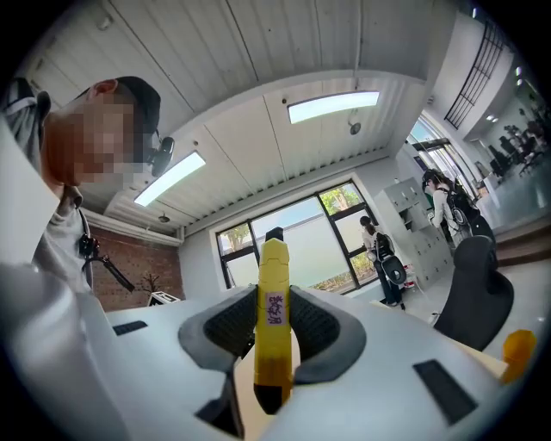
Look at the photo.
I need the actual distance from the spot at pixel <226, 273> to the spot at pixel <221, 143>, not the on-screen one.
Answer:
264 cm
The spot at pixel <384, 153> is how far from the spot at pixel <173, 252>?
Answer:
590 cm
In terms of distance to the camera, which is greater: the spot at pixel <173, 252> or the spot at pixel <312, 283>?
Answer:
the spot at pixel <173, 252>
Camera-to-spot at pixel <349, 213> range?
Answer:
263 cm
